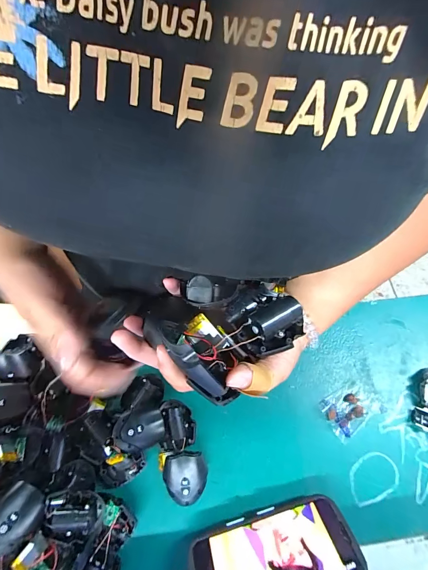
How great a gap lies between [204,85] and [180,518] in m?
0.443

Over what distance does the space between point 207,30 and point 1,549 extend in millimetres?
446

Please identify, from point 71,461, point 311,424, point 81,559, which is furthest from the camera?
point 311,424

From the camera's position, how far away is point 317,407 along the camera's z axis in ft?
1.377

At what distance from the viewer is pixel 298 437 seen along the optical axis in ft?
1.332

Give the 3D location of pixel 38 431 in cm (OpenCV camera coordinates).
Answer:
(-22.2, 18.6, 38.3)

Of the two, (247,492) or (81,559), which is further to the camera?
(247,492)

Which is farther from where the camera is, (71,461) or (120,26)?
(71,461)

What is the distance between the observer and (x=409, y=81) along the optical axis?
0.359ft

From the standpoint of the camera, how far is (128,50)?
110 mm

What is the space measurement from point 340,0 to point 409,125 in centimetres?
5.0

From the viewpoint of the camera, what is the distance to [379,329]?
1.557ft

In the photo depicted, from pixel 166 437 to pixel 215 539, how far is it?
120 millimetres

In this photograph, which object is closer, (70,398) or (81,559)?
(81,559)

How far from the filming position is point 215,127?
118mm

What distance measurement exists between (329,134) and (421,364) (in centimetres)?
46.2

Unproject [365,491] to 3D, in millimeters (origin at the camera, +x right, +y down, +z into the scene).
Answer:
(192, 261, 382)

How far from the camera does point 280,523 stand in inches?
13.44

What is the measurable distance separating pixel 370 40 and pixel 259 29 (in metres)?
0.039

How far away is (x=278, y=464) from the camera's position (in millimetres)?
393

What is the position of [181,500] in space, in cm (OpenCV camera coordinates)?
(-3.8, 25.8, 36.1)

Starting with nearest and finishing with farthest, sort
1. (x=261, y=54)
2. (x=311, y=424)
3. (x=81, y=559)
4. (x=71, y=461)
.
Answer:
(x=261, y=54) → (x=81, y=559) → (x=71, y=461) → (x=311, y=424)

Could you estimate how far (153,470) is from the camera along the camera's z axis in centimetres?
39.2
